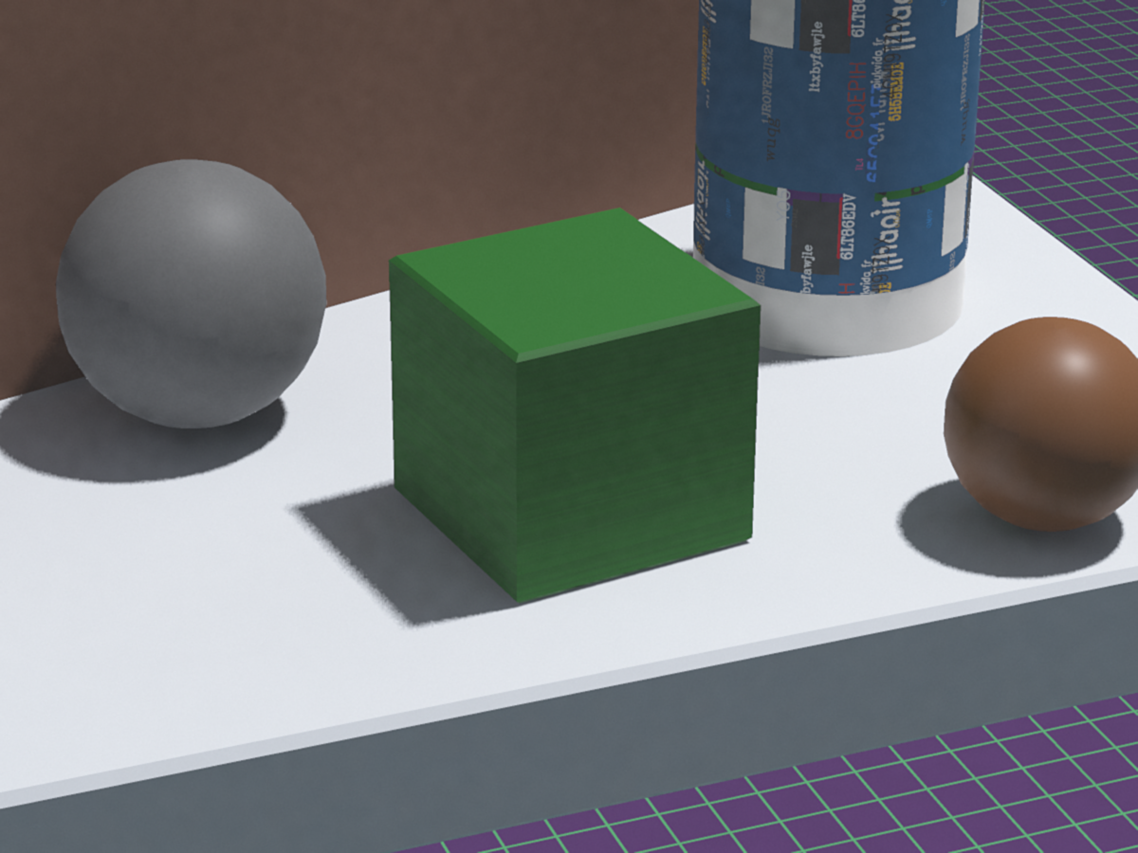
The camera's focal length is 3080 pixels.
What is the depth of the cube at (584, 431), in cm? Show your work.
True span ≈ 7.4 cm
Edge pixels: (540, 224), (615, 576)
Span in the image = √((615 - 540)² + (576 - 224)²) = 360 px
Distance = focal length × true span / span in the image = 3080 × 7.4 / 360 = 63.3 cm
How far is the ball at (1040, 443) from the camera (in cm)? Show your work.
True span ≈ 4.2 cm
Edge pixels: (1040, 317), (1040, 530)
Span in the image = 530 - 317 = 213 px
Distance = focal length × true span / span in the image = 3080 × 4.2 / 213 = 60.7 cm
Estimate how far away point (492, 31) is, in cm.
71.1
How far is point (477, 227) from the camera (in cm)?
73.0
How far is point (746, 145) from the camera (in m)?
0.676
